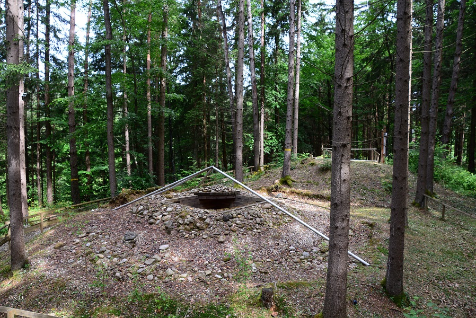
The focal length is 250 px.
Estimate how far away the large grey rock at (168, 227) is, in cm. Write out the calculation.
Endpoints: (166, 221), (170, 234)
Physical size ≈ 35.6 cm
Apparent size = √((170 - 166)² + (234 - 221)²) = 14 px
Depth = focal length · physical size / apparent size = 250 · 35.6 / 14 = 635.7 cm
